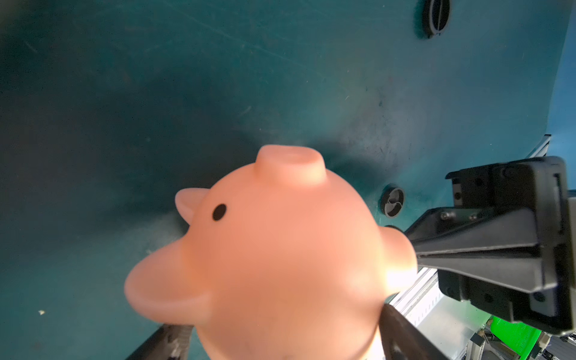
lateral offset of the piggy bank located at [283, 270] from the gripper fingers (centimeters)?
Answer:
0.1 left
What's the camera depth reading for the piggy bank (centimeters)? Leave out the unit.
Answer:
7.2
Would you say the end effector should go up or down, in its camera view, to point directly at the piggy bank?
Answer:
up
